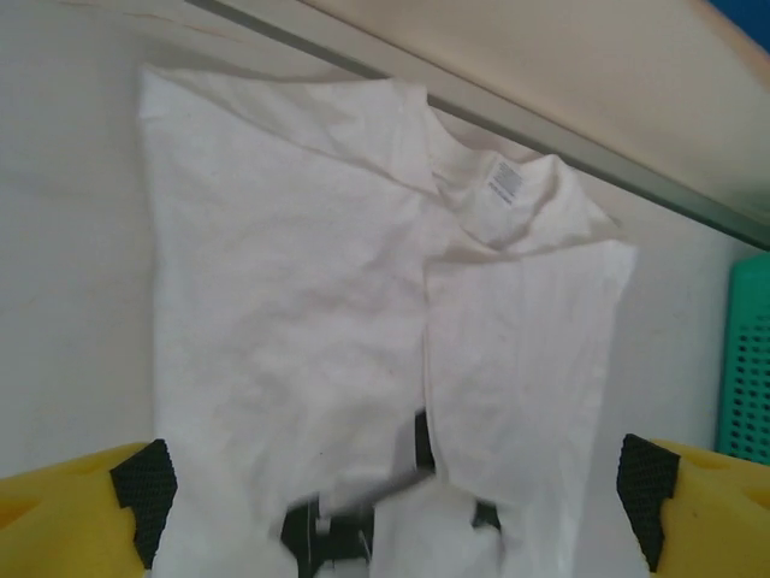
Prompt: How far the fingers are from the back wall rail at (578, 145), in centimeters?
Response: Close to 35.8 centimeters.

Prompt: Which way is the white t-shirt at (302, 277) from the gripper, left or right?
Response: Looks like left.

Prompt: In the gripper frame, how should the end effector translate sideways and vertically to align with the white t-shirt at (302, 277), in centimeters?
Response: It's 5.0 centimeters left and 3.9 centimeters down in the gripper's frame.

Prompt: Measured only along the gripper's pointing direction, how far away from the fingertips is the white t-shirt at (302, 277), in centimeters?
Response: About 17.5 centimeters along the axis.

